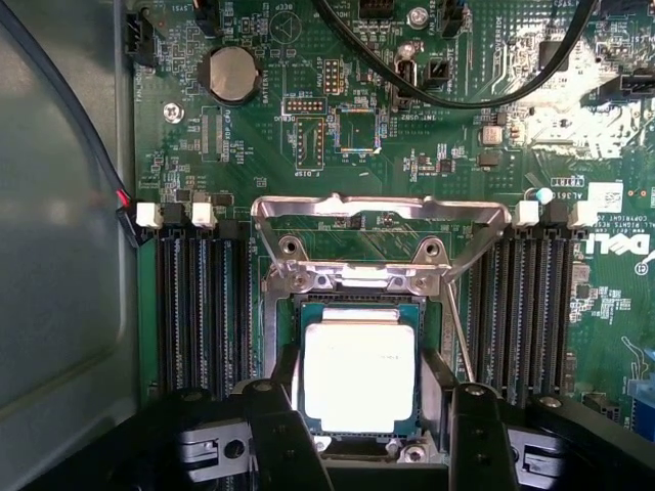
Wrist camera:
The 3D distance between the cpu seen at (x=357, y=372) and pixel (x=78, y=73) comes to 141 mm.
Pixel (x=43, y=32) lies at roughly 115 mm from the camera.
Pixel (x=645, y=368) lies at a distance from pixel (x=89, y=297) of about 215 mm.
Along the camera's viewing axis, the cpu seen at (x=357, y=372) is 149 mm out.
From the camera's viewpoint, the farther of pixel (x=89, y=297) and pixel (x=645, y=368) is pixel (x=645, y=368).
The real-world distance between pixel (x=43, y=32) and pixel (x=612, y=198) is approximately 203 mm.
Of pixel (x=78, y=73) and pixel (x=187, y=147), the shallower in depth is pixel (x=78, y=73).
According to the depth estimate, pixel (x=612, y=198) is 156 mm from the camera.
